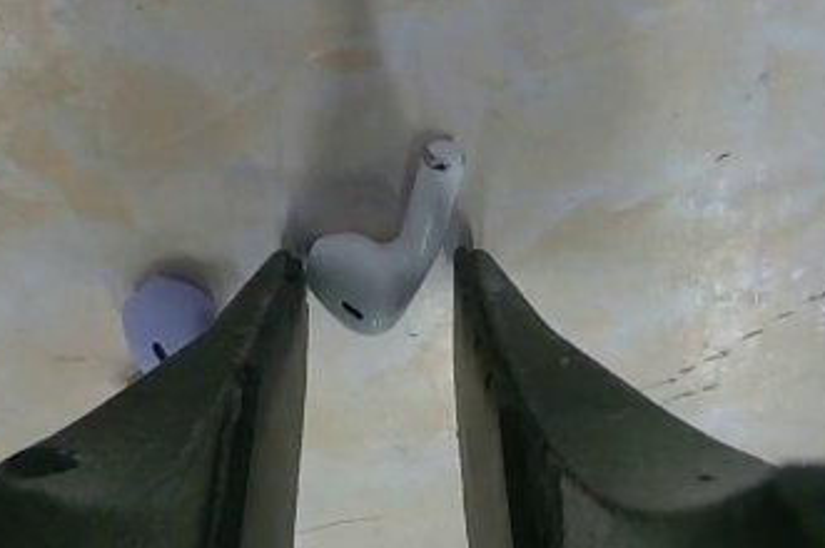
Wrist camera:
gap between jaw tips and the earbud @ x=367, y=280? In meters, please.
0.006 meters
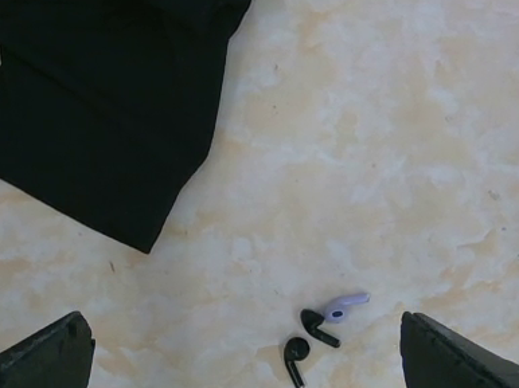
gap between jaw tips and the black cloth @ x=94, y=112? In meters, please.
0.272 meters
